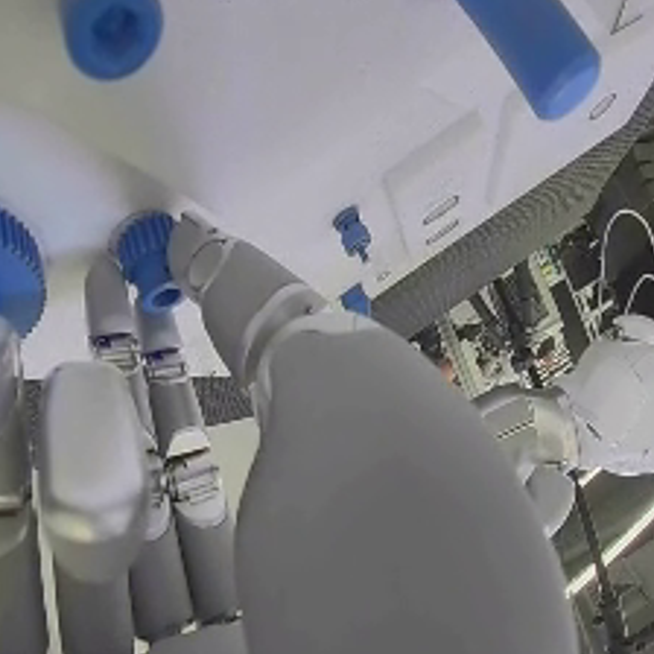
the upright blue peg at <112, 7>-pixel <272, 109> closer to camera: The upright blue peg at <112, 7>.
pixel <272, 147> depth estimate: 4.7in.
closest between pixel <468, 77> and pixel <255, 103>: Pixel <255, 103>.
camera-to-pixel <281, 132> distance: 4.5in.
